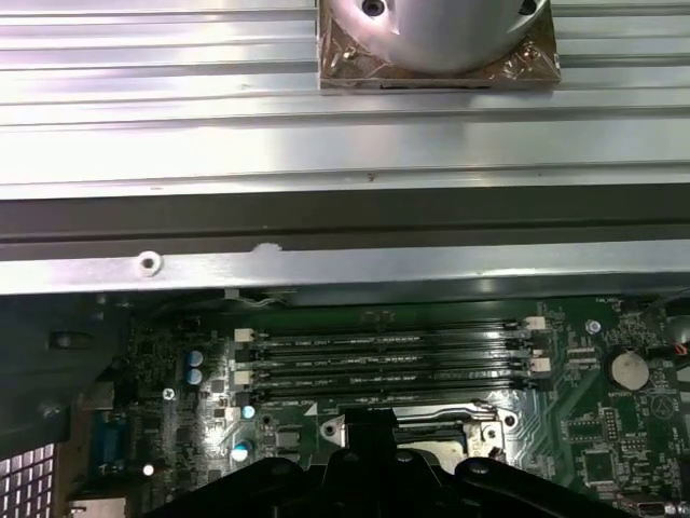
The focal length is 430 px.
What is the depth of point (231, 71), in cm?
28.4
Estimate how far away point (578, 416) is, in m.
0.227
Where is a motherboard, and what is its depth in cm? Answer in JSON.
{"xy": [554, 387], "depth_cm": 23.0}
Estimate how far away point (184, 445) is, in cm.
21.9
